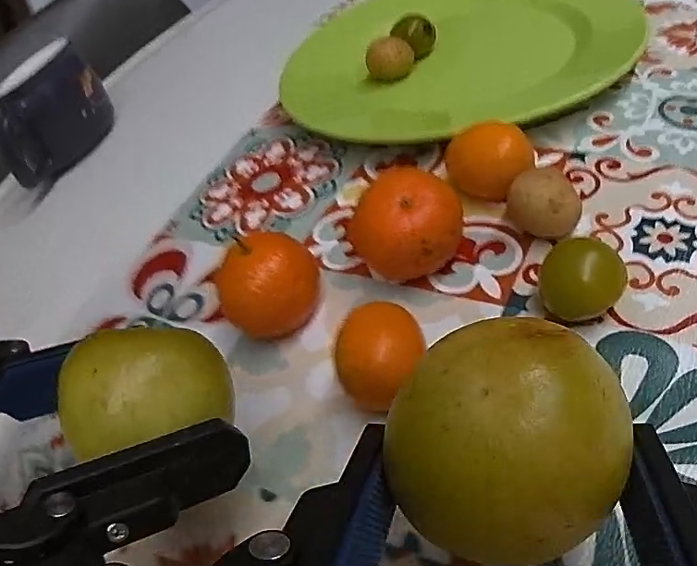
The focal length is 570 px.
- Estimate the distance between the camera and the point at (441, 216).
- 198 millimetres
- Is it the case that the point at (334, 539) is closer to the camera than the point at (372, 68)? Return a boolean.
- True
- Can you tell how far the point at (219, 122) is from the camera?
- 369 millimetres
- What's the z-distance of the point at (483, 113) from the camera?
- 251 millimetres
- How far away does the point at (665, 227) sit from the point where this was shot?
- 192 millimetres
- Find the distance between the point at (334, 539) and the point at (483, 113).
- 216 millimetres
